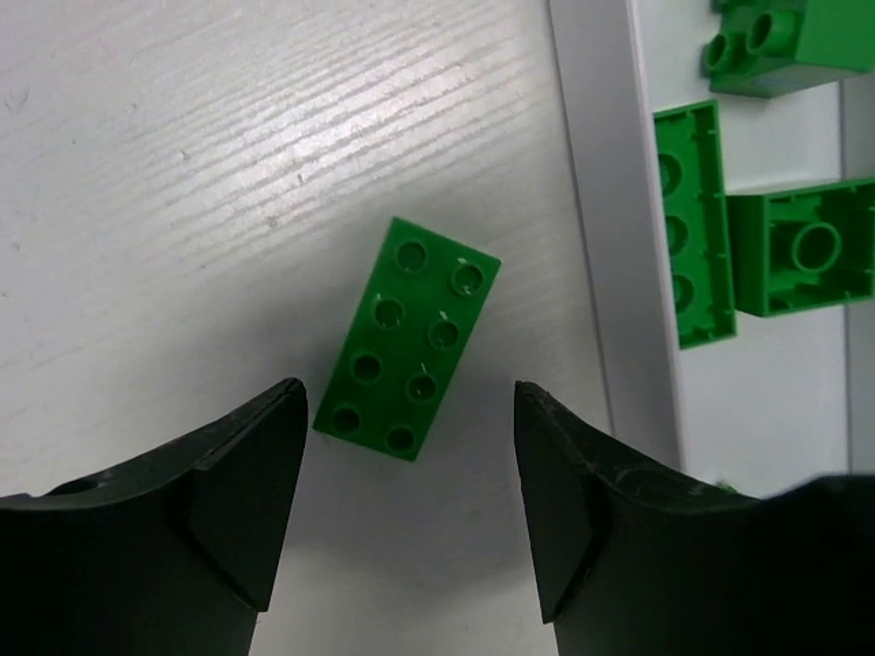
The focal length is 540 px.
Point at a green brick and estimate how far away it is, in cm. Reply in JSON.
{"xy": [408, 338], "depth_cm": 14.6}
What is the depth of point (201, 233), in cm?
14.3
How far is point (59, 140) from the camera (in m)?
0.13
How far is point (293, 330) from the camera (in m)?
0.15
